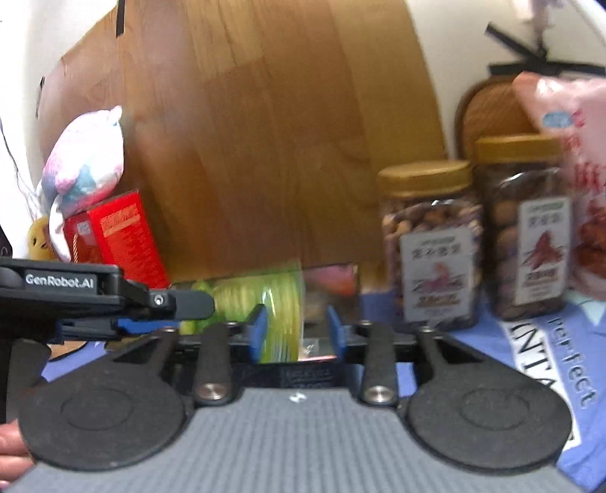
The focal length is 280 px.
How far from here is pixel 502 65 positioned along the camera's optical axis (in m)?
0.198

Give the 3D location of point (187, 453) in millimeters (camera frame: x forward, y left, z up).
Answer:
(37, 19, -37)

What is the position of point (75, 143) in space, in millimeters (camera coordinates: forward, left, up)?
(260, 278, 124)

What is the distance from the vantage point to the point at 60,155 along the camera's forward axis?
24.9cm

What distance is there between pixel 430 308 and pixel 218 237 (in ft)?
0.930

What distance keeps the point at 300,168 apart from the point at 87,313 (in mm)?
261

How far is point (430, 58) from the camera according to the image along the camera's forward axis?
225 millimetres

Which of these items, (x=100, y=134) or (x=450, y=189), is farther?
(x=100, y=134)

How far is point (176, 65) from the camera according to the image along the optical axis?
0.954ft

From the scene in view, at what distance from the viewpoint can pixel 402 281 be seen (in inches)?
8.99

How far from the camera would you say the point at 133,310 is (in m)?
0.121

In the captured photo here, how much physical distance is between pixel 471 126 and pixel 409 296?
186 mm

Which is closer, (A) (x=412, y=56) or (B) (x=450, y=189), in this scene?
(B) (x=450, y=189)

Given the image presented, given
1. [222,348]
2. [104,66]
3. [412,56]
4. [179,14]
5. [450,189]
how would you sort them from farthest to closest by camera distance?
[104,66] > [179,14] > [412,56] > [450,189] > [222,348]

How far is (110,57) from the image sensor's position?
304mm

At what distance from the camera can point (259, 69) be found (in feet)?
0.890

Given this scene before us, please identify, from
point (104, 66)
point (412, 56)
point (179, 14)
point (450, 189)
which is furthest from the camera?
point (104, 66)

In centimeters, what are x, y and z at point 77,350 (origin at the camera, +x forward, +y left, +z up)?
(31.1, 33.2, -16.5)

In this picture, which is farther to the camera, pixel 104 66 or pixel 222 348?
pixel 104 66

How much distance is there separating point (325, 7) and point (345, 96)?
108mm

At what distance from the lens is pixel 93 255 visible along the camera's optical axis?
299 millimetres

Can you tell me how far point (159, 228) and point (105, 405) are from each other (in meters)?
0.408

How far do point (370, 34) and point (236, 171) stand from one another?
0.740 feet
